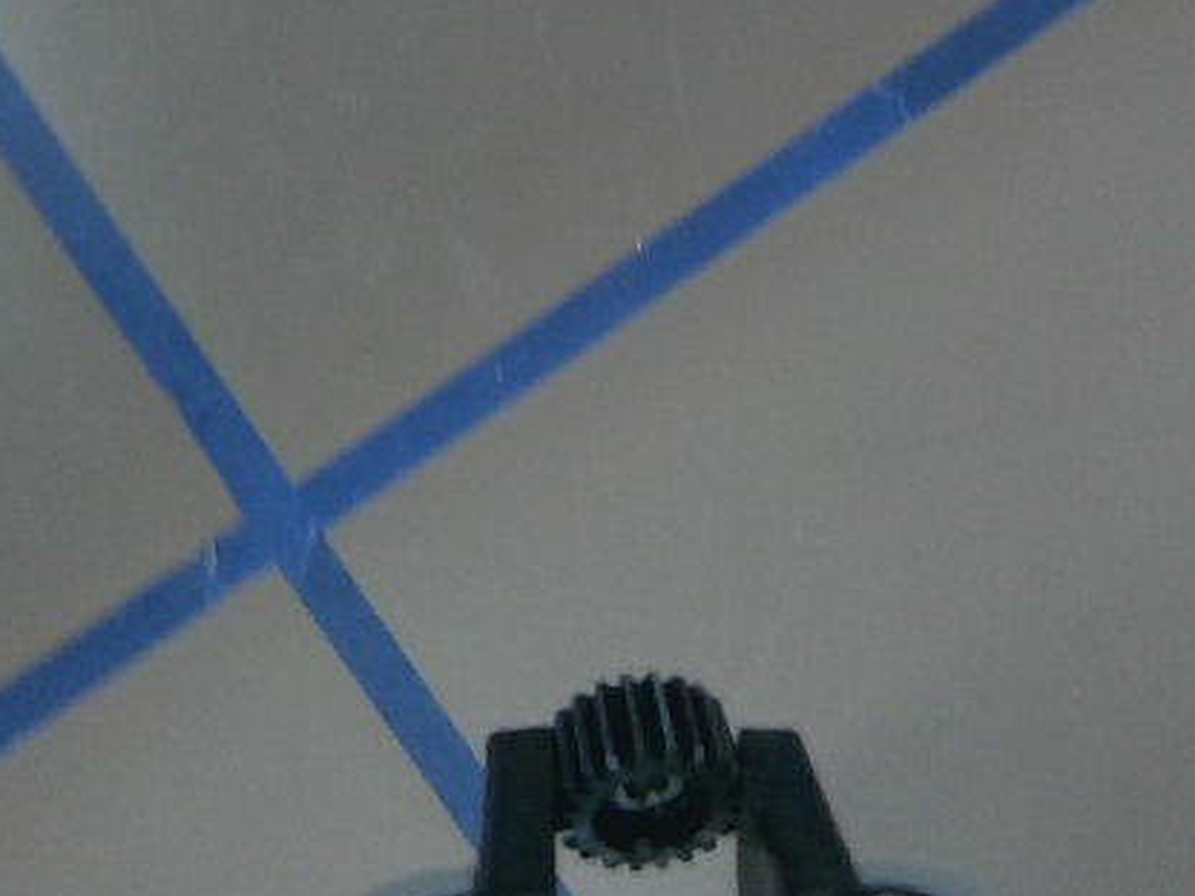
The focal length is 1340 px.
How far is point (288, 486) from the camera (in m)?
0.24
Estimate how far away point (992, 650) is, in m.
0.26
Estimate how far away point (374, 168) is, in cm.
24.5
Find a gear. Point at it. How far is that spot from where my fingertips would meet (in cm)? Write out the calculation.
Where the fingertips would meet: at (644, 817), depth ≈ 16.0 cm
Gear: at (644, 745), depth ≈ 14.6 cm
Forward = object depth − fingertip depth = 14.6 − 16.0 = -1.4 cm
Right of the fingertips ≈ -0.1 cm
Down from the fingertips ≈ -1.3 cm
Straight-line distance = √(forward² + right² + down²) = √((-1.4)² + (-0.1)² + (-1.3)²) = 1.9 cm
